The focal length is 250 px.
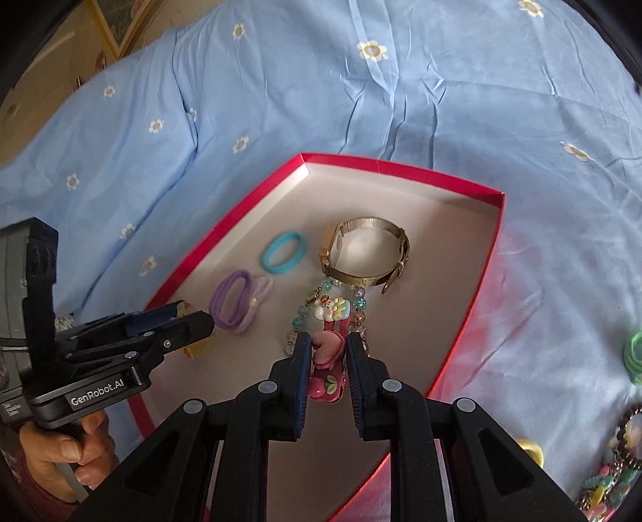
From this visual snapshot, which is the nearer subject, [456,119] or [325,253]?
[325,253]

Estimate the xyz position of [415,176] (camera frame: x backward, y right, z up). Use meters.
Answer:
(-0.185, 0.074, 0.082)

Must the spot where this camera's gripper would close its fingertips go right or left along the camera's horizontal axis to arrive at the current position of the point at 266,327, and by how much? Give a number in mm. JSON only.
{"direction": "left", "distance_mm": 43}

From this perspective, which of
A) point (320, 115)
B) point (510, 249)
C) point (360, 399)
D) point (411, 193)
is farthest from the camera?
point (320, 115)

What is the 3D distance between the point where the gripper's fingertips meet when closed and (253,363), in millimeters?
58

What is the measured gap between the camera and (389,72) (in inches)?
10.60

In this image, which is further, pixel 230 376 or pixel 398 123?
pixel 398 123

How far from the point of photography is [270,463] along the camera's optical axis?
109 millimetres

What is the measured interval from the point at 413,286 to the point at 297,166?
184mm

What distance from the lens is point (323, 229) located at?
0.663ft

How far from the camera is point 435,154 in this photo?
8.76 inches

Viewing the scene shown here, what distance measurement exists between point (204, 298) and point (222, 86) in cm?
54.7

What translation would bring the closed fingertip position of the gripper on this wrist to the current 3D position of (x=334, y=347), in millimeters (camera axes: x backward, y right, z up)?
(10, 3, 1)

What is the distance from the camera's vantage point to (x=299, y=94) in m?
0.356

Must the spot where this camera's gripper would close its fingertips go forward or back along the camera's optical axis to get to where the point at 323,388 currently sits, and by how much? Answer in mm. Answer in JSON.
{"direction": "back", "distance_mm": 19}

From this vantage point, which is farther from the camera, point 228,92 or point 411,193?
point 228,92

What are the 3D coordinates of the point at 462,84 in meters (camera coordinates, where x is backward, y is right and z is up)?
(-0.235, 0.197, 0.277)

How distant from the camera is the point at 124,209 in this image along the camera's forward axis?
44.5 cm

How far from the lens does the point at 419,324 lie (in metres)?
0.131

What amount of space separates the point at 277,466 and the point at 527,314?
0.169 metres

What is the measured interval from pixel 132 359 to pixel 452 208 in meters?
0.229

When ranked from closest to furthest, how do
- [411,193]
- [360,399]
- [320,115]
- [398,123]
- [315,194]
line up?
[360,399]
[411,193]
[315,194]
[398,123]
[320,115]

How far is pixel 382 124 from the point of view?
303 millimetres

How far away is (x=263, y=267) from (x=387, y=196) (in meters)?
0.120

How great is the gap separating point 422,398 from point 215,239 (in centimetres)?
21.0

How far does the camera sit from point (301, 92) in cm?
35.3

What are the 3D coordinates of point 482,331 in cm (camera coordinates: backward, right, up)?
(-11.7, 8.8, -3.1)
